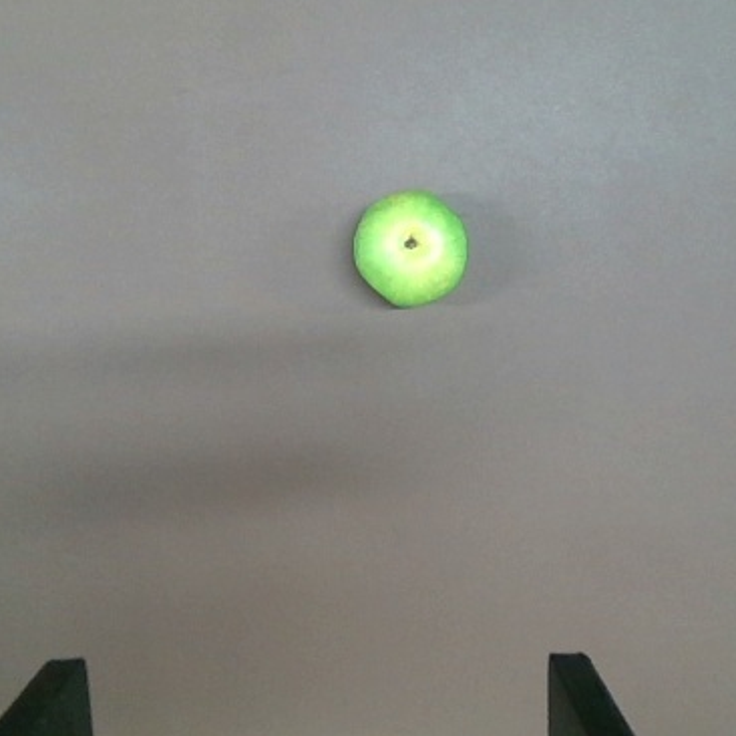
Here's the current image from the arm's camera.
**Question:** From the tips of the fingers, how far forward along the approach axis is the green apple at pixel (413, 248) in cm? Format: JSON
**Answer:** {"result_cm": 36.6}

**Question:** Exercise: find the lateral displacement from the fingertips to the green apple at pixel (413, 248). Report lengths in cm. Format: JSON Count right as positive.
**Answer:** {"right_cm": 4.2}

**Question:** Measure how far the green apple at pixel (413, 248) sits above or below the gripper's centerline in the wrist view. Report lengths in cm. Format: JSON Positive means up.
**Answer:** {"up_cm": 11.0}

